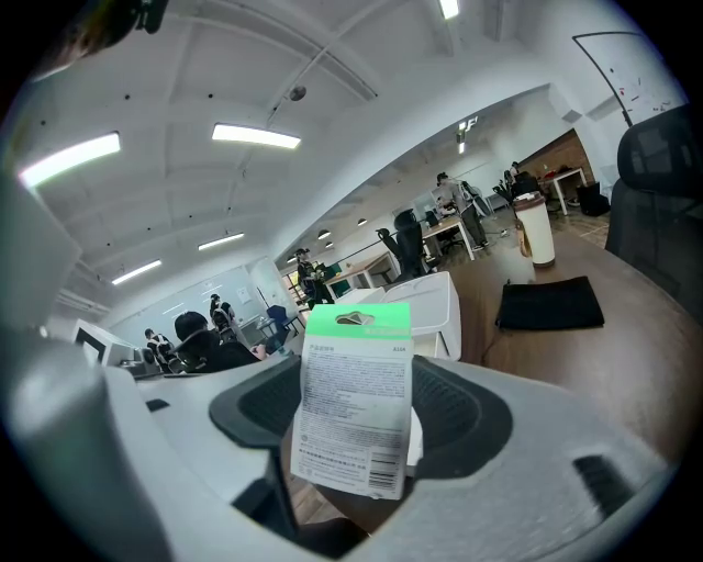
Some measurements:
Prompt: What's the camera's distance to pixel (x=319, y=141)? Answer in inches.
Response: It's roughly 117.3 in from the lens.

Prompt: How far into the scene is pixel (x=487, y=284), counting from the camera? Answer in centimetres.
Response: Estimated at 38.9 cm.

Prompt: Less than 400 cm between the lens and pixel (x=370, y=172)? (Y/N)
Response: Y

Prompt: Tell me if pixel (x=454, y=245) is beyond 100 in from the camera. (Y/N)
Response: Y

